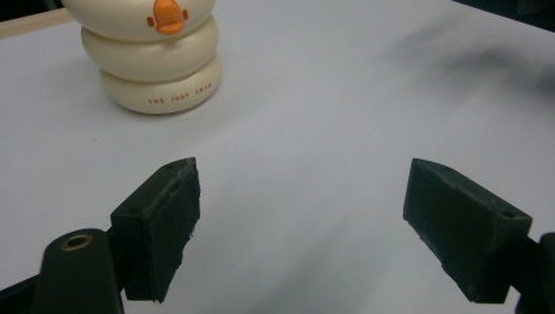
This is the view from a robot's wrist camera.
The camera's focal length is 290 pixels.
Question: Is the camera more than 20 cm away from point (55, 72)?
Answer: yes

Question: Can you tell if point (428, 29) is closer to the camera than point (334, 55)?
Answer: no

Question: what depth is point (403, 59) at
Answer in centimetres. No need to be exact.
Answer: approximately 34 cm

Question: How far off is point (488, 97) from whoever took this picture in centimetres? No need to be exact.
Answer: approximately 30 cm

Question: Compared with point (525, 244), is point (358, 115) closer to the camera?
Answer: no

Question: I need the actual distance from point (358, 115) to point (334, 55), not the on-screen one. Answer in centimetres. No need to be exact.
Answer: approximately 10 cm

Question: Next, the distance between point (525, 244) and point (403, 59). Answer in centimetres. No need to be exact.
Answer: approximately 32 cm

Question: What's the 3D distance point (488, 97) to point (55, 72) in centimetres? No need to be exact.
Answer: approximately 44 cm

